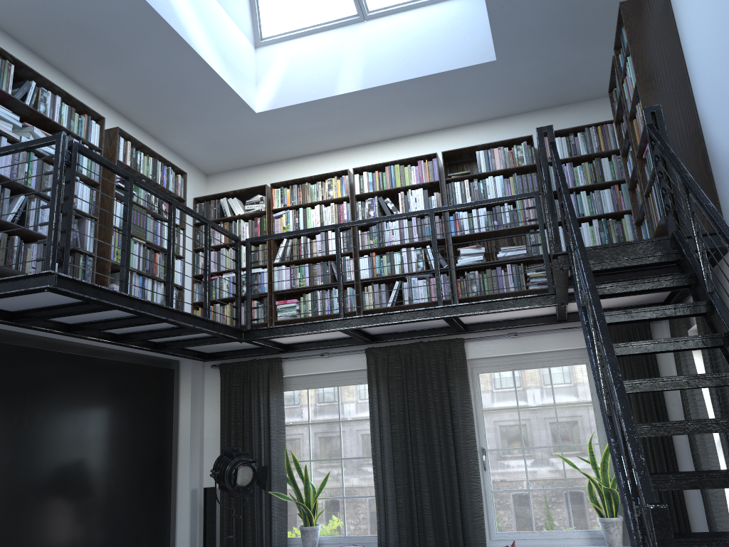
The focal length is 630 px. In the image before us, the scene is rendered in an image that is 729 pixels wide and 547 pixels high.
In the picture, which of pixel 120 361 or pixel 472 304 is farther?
pixel 120 361

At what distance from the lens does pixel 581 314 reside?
3327 mm

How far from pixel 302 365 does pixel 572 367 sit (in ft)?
8.30

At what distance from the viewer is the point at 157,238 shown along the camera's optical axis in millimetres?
5541

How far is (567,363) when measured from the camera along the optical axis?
220 inches

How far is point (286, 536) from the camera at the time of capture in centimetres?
575

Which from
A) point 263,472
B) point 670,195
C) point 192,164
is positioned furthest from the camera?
point 192,164

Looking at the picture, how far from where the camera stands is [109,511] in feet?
16.6

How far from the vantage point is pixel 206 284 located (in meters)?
5.00

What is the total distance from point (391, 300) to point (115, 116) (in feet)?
9.85

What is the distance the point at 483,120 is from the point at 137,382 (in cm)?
411

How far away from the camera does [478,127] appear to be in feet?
20.7

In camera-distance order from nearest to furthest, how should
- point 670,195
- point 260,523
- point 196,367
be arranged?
point 670,195
point 260,523
point 196,367

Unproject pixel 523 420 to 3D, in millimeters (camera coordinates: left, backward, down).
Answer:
(-1415, -5609, 1532)

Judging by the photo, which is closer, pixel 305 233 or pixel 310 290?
pixel 305 233

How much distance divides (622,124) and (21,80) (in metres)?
4.54

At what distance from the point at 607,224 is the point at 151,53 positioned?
4021 millimetres

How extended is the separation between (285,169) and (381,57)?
70.7 inches

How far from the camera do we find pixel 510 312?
5341 mm

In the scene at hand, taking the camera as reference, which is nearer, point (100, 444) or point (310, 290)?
point (100, 444)

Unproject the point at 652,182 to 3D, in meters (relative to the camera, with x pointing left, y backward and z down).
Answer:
(-1.83, -4.02, -0.42)

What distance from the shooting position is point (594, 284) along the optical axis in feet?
8.02

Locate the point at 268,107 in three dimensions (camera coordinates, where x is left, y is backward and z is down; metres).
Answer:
(0.89, -5.86, -1.31)
